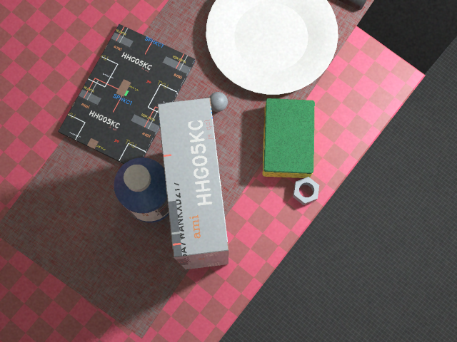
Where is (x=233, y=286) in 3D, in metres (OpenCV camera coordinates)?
(0.006, 0.155, 0.856)

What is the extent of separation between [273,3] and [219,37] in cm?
9.8

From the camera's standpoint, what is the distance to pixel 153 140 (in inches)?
35.33

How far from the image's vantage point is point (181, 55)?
36.05 inches

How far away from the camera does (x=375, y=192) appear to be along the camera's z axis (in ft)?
5.983

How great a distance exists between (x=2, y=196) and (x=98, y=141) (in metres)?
0.151

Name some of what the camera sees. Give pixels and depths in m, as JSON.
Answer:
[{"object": "box", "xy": [193, 184], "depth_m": 0.678}, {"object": "sponge", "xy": [288, 138], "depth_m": 0.862}]

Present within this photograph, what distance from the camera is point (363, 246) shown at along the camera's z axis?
5.876 ft

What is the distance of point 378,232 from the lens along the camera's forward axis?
1.799 meters

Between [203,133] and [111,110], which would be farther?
[111,110]

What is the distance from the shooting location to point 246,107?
2.983 feet

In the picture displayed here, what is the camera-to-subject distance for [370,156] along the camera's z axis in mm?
1846

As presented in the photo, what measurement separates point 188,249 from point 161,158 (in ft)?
0.836

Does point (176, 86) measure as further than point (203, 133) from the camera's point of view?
Yes

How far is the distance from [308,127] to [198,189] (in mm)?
247

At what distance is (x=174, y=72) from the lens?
910 millimetres

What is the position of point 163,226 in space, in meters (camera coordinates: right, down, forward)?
(-0.089, 0.076, 0.873)
